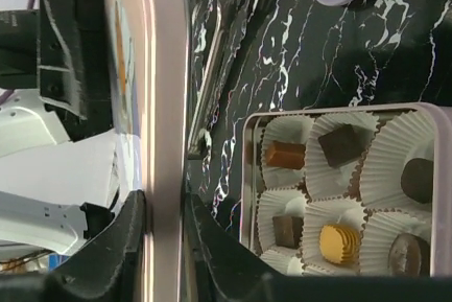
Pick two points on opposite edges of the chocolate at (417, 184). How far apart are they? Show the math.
True size ≈ 2.7 cm
Opposite edges: (417, 158), (417, 201)
Apparent size = 201 − 158 = 43 px
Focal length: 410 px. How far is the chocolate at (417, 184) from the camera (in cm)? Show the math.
Depth = focal length × true size / apparent size = 410 × 2.7 / 43 = 25.7 cm
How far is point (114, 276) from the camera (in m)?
0.07
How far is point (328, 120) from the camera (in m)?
0.32
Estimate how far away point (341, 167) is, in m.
0.31
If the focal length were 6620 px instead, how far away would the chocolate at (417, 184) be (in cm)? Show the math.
Depth = focal length × true size / apparent size = 6620 × 2.7 / 43 = 415.7 cm
